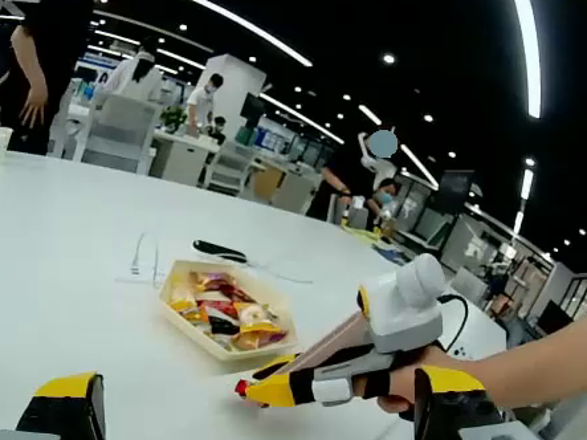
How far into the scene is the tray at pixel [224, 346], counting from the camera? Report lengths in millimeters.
308 millimeters
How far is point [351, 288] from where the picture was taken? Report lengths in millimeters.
747 millimeters
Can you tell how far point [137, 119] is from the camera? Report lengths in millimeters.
1429 millimeters
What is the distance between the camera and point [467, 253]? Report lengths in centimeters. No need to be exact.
513 centimeters
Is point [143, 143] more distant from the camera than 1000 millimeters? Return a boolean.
True
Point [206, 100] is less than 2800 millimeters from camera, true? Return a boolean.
False
